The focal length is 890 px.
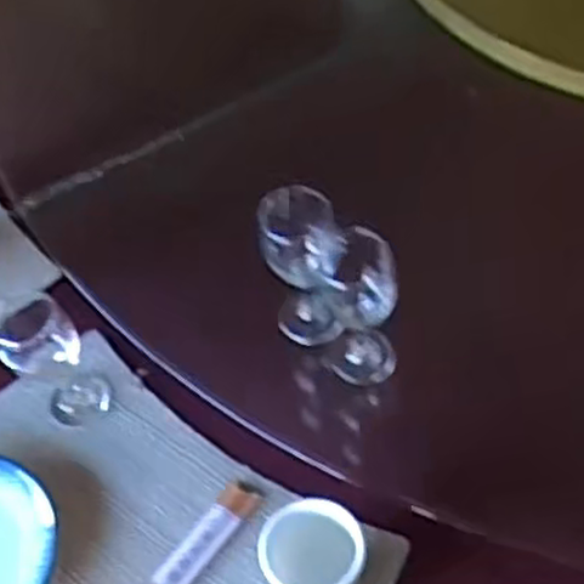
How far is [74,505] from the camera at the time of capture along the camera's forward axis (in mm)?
727

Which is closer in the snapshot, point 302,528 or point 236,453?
point 302,528

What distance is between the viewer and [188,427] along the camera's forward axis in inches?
30.07

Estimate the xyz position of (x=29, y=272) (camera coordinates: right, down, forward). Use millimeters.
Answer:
(-251, -17, 872)

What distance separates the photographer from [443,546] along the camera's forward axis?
2.211 feet

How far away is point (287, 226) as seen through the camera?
68.7cm

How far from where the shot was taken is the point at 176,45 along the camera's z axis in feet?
8.371

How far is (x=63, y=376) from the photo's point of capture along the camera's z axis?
0.784 metres

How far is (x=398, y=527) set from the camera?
0.700 m

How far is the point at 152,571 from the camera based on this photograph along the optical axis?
69.4 centimetres

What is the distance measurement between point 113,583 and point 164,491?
85 millimetres

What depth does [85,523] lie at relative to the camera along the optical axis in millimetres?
718

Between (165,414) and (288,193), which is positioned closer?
(288,193)

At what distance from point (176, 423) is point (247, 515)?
0.111 metres

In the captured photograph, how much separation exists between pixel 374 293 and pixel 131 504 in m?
0.267

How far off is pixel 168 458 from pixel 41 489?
0.344ft

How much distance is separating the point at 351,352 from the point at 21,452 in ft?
0.957

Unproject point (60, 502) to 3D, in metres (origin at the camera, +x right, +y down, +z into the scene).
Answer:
(-0.191, 0.173, 0.728)

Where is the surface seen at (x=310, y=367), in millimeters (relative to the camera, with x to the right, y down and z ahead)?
(17, 71, 836)

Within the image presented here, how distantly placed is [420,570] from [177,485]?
212 mm
